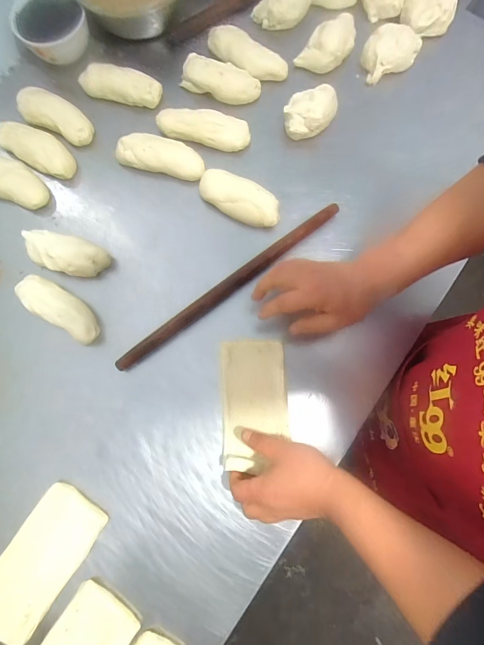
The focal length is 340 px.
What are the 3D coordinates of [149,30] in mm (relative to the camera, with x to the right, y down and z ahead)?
(-152, -482, 555)

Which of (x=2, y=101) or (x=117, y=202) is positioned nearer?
(x=117, y=202)

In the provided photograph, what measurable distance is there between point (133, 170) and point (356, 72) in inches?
16.07

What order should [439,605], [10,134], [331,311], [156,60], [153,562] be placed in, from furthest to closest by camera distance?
[156,60], [10,134], [153,562], [331,311], [439,605]

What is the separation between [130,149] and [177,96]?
138 millimetres

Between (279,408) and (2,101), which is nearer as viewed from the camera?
(279,408)

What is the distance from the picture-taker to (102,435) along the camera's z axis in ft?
1.510

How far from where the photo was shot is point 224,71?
0.541 meters

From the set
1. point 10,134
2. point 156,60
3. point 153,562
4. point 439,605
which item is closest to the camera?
point 439,605

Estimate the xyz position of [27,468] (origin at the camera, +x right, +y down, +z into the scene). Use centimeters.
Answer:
(-29.1, 19.8, 45.4)

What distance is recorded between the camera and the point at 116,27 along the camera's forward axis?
0.545 metres

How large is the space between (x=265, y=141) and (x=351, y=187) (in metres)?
0.157

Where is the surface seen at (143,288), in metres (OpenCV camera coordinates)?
(-0.153, -0.052, 0.522)

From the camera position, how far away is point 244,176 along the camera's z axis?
0.525m

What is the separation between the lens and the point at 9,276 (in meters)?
0.506

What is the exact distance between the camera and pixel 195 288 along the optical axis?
538 mm

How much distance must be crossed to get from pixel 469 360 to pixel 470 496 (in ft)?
0.424

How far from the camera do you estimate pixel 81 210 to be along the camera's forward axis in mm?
525

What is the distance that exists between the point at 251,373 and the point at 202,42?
57.4 cm

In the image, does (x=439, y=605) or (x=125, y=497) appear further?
(x=125, y=497)

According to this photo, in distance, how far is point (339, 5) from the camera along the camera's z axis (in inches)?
23.12

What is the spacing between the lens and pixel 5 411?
1.528ft

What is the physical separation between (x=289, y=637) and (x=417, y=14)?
5.419 feet
